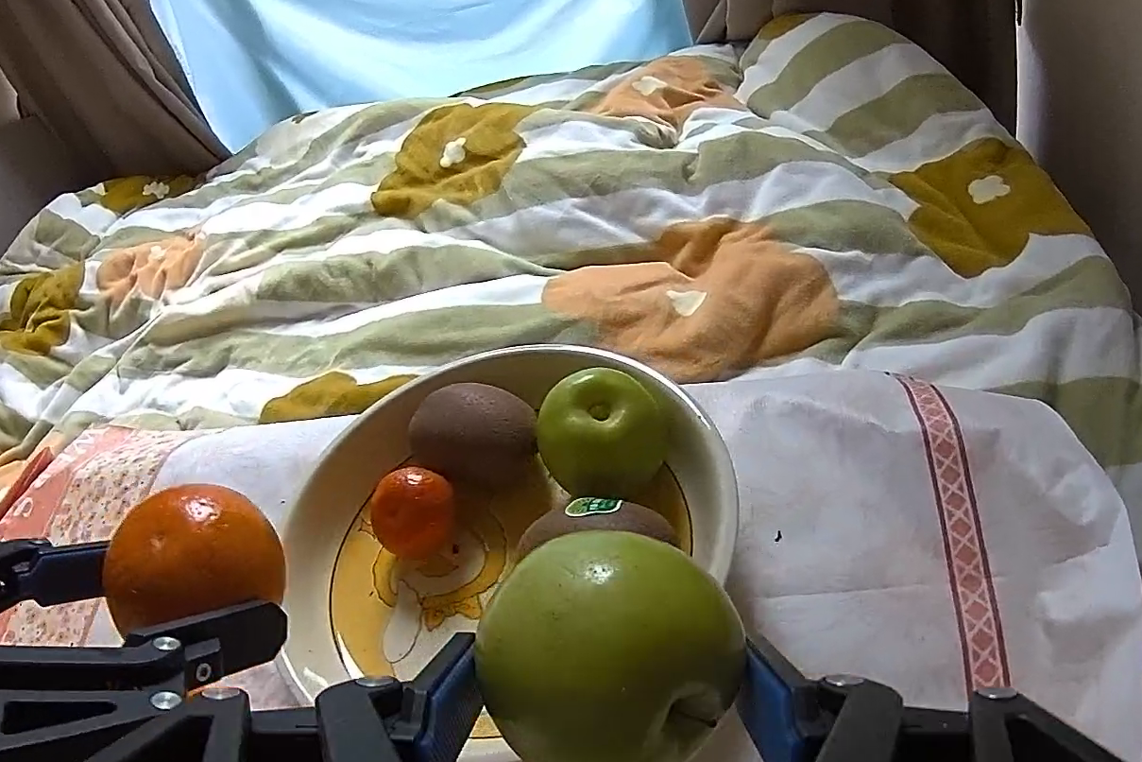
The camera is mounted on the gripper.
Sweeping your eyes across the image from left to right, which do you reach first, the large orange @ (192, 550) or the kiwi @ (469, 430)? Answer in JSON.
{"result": "the large orange"}
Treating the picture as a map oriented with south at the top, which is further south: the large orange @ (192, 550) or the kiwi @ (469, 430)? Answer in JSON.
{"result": "the kiwi"}
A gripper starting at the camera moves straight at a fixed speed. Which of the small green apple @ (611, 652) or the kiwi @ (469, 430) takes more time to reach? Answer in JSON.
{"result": "the kiwi"}
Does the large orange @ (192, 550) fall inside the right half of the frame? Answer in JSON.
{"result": "no"}
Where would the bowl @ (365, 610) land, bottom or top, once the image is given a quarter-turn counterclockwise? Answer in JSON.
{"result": "bottom"}
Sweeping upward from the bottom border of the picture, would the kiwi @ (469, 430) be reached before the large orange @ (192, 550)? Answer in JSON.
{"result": "no"}
